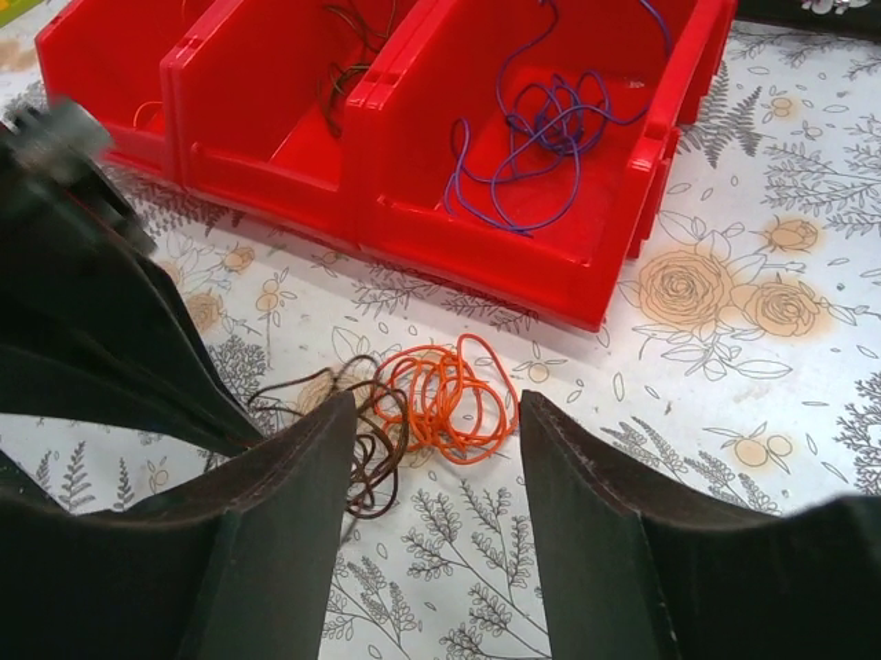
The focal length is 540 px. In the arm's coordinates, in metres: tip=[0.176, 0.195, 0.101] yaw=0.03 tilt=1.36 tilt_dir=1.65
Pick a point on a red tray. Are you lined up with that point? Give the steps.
Red tray: pixel (200, 85)
Going straight down, the gripper lands at: (486, 478)
Offset right in the image ~ -0.132 m
Offset up in the image ~ 0.192 m
Image right, in the arm's axes = (cos(yaw), sin(yaw)) = (cos(0.03), sin(0.03)) = (1.000, 0.030)
Image up, in the arm's axes = (-sin(yaw), cos(yaw)) = (-0.030, 1.000)
Move = offset right * image right + offset up * image up = -0.132 * (1.000, 0.030) + 0.192 * (-0.030, 1.000) = (-0.138, 0.188) m
Target = tip + move = (0.176, 0.195) + (-0.138, 0.188) = (0.038, 0.383) m
Length of the move = sqrt((-0.138)**2 + 0.188**2) = 0.233 m
Lined up (within 0.02 m)? 0.233 >= 0.02, so no
